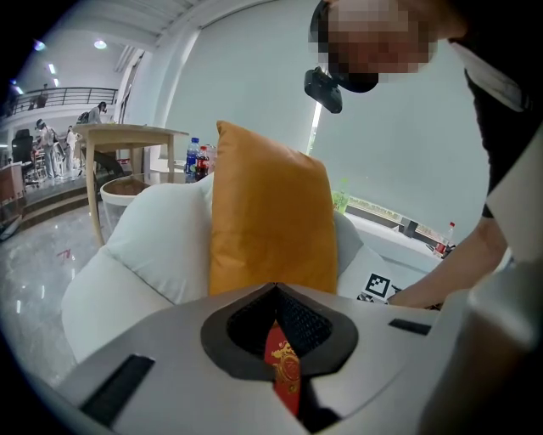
1. Please estimate how far the spot at pixel (384, 185) lies from the cushion at (266, 222).
1. 81.2 cm
2. 47.7 cm
1.
2. Camera-to-cushion at (266, 222) range?
1. 15.7 cm
2. 25.2 cm
3. 9.7 cm
4. 40.4 cm
2.
3. What is the depth value of the spot at pixel (191, 290)?
1. 7.8 cm
2. 13.0 cm
3. 21.8 cm
3.
4. How far off is the spot at pixel (215, 290) from whoever took this picture?
1. 12.0 cm
2. 22.5 cm
2.
5. Depth of the spot at pixel (293, 155) from the viewer?
1. 14.8 cm
2. 144.1 cm
3. 31.6 cm
4. 67.5 cm
3.
6. So how far is the spot at pixel (191, 290) from the spot at pixel (354, 142)?
1. 68.3 cm
2. 48.2 cm
3. 96.9 cm
4. 34.0 cm
3.
